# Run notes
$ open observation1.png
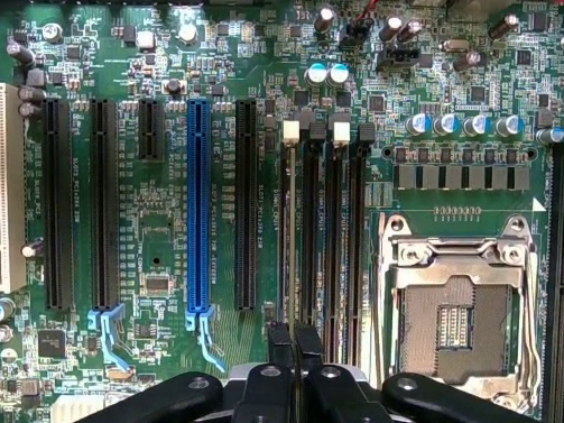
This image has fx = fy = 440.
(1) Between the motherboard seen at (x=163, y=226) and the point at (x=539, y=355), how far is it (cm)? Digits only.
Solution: 18.4
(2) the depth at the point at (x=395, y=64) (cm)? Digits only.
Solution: 19.3
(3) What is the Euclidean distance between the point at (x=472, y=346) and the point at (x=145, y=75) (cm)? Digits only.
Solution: 19.1
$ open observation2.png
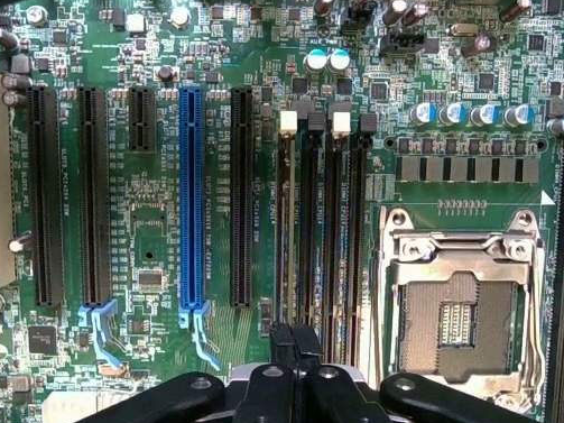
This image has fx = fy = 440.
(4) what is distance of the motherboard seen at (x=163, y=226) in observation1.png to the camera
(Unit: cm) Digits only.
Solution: 19.4
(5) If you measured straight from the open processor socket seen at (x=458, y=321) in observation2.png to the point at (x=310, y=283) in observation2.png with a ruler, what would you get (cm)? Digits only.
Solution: 6.8
